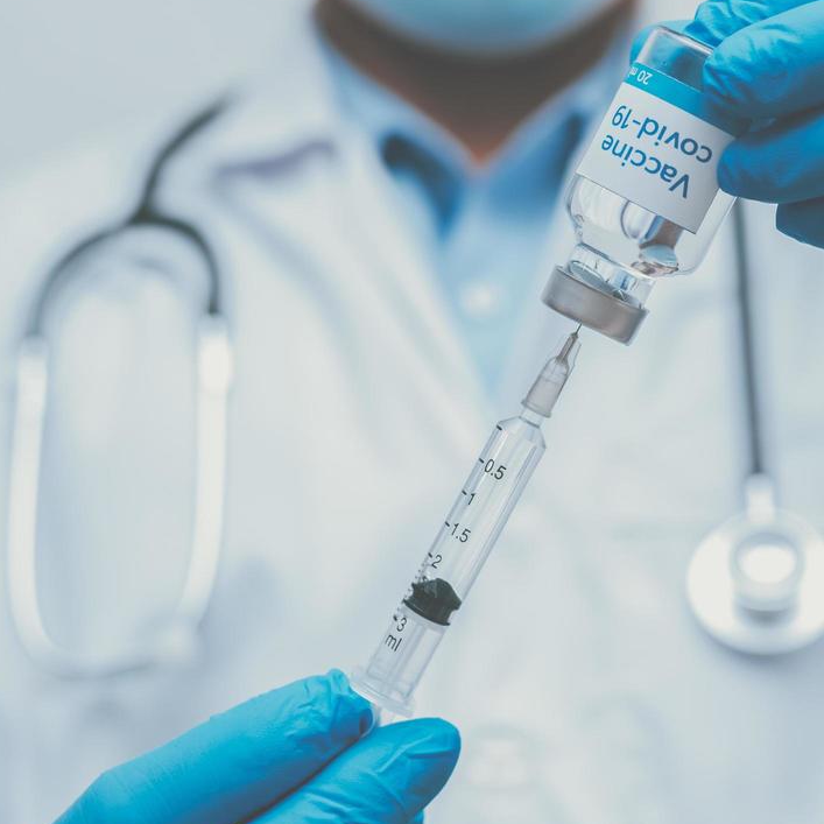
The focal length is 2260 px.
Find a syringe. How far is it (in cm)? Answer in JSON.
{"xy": [460, 544], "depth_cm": 48.6}
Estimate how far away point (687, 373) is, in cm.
60.1
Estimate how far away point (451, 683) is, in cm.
55.8
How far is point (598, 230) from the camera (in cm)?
45.5
